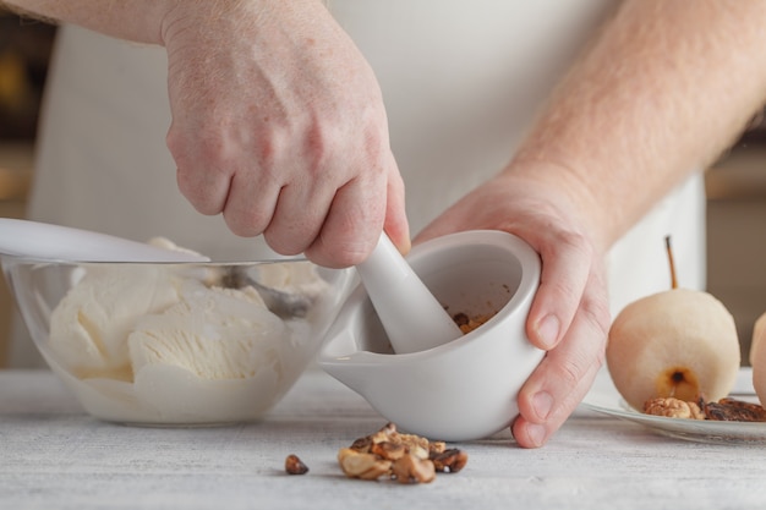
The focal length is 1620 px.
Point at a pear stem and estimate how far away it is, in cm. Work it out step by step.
Pixel: (671, 262)
Edges: (667, 236), (674, 288)
Span in pixels = √((674 − 667)² + (288 − 236)²) = 52 px
True span ≈ 2.8 cm
Depth = focal length × true span / span in pixels = 1620 × 2.8 / 52 = 87.2 cm
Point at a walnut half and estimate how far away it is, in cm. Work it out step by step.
Pixel: (673, 409)
Edges: (644, 404), (704, 413)
Span in pixels = √((704 − 644)² + (413 − 404)²) = 61 px
True span ≈ 2.9 cm
Depth = focal length × true span / span in pixels = 1620 × 2.9 / 61 = 77.0 cm
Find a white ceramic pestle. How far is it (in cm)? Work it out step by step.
Pixel: (404, 302)
Edges: (372, 252), (435, 346)
Span in pixels = √((435 − 372)² + (346 − 252)²) = 113 px
True span ≈ 5.3 cm
Depth = focal length × true span / span in pixels = 1620 × 5.3 / 113 = 76.0 cm
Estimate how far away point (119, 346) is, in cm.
77.1
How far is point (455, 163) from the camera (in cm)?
106.2
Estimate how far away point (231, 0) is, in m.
0.73
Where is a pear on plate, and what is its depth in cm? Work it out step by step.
Pixel: (673, 347)
Edges: (606, 356), (738, 338)
Span in pixels = √((738 − 606)² + (356 − 338)²) = 133 px
True span ≈ 6.7 cm
Depth = focal length × true span / span in pixels = 1620 × 6.7 / 133 = 81.6 cm
